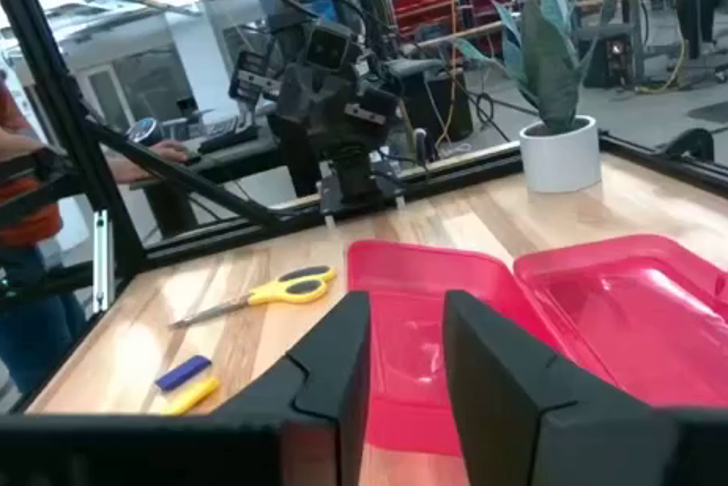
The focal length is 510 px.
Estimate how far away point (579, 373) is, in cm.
6.9
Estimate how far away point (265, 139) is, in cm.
140.6
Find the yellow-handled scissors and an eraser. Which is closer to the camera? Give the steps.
Yellow-handled scissors: at (298, 286), depth ~ 56.8 cm
Eraser: at (197, 363), depth ~ 46.2 cm
Depths: 46.2 < 56.8
Closer to the camera: eraser
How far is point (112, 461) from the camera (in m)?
0.036
